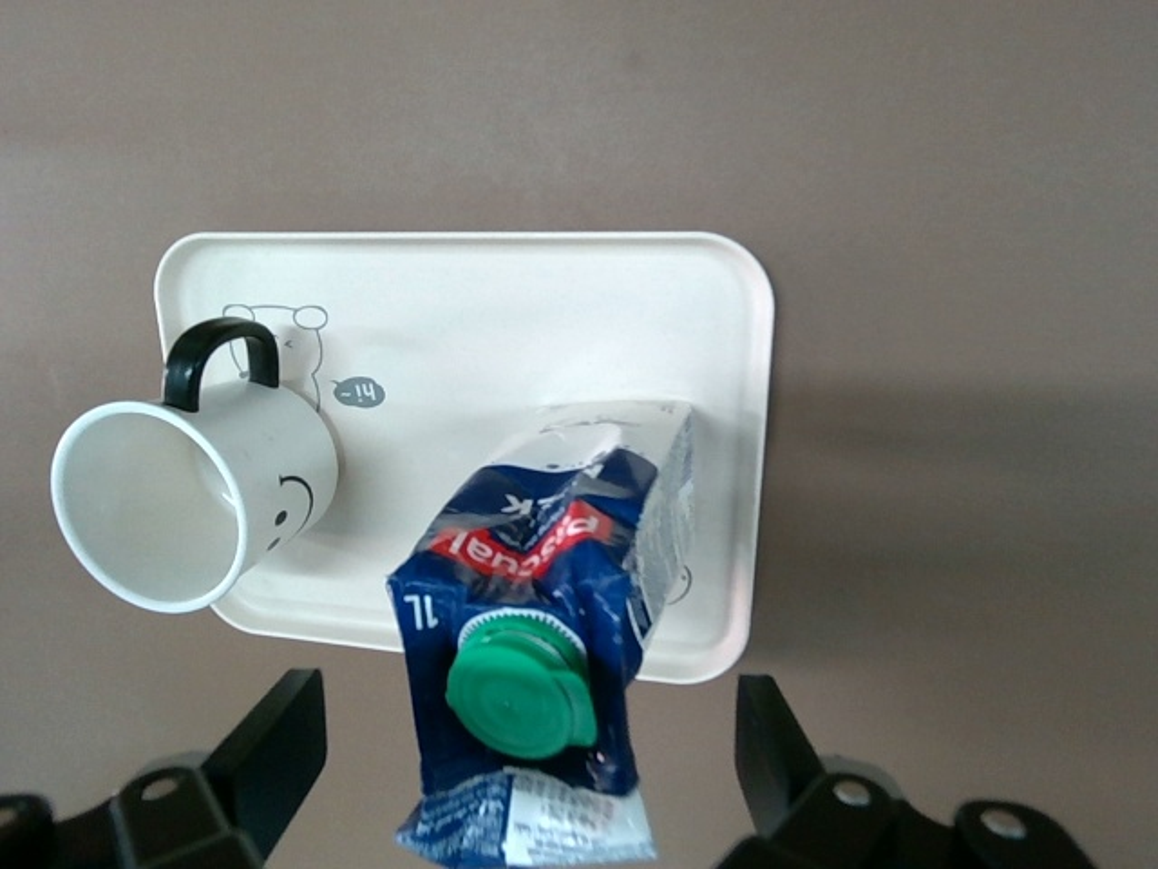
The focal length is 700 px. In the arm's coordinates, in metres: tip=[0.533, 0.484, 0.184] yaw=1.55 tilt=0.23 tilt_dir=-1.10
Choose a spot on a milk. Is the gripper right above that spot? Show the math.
Milk: pixel (543, 618)
Where the gripper would land: (537, 692)
Error right in the picture ~ 0.004 m
Error up in the picture ~ 0.023 m
Picture right, in the arm's axes = (cos(yaw), sin(yaw)) = (cos(1.55), sin(1.55)) = (0.021, 1.000)
Picture up, in the arm's axes = (-sin(yaw), cos(yaw)) = (-1.000, 0.021)
Move = error right * picture right + error up * picture up = 0.004 * (0.021, 1.000) + 0.023 * (-1.000, 0.021) = (-0.023, 0.004) m
Goal = tip + move = (0.533, 0.484) + (-0.023, 0.004) = (0.510, 0.488) m
Distance to move = sqrt((-0.023)**2 + 0.004**2) = 0.023 m
Lined up (within 0.02 m)? 0.023 >= 0.02, so no
